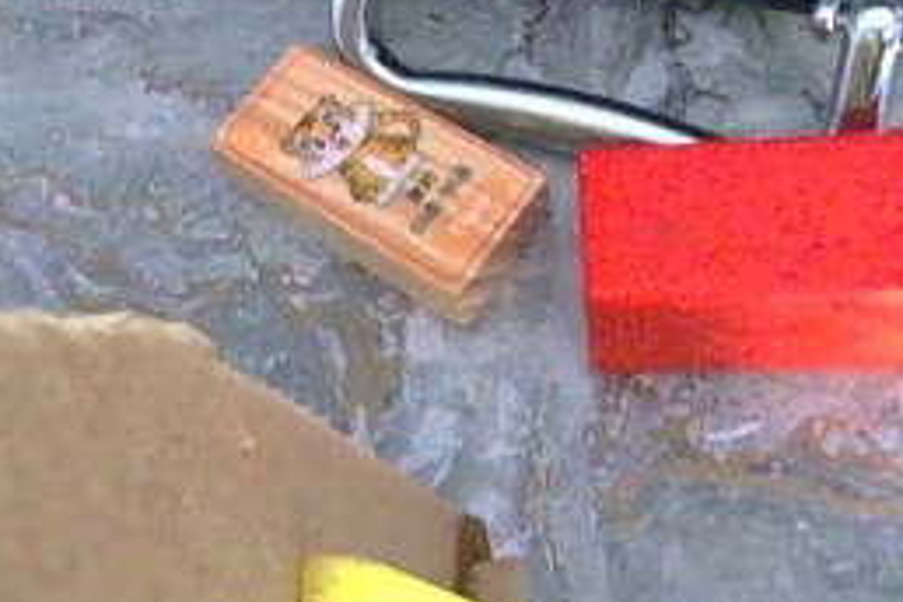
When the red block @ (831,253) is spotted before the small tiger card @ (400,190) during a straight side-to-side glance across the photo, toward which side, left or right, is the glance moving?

Left.

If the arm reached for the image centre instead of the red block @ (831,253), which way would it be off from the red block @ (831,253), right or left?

Left.

